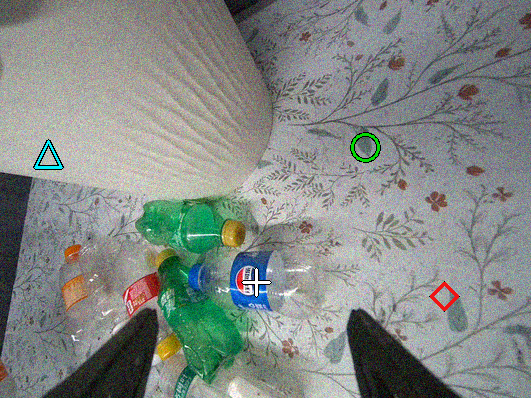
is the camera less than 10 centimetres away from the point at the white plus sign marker Nope
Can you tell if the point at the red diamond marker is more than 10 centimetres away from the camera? Yep
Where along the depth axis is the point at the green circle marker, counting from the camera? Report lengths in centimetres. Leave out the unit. 25.7
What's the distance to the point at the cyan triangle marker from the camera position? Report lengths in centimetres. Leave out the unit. 13.4
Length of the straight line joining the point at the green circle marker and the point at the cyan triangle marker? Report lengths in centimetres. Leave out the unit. 27.9
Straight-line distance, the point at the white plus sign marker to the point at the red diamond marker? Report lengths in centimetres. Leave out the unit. 16.8
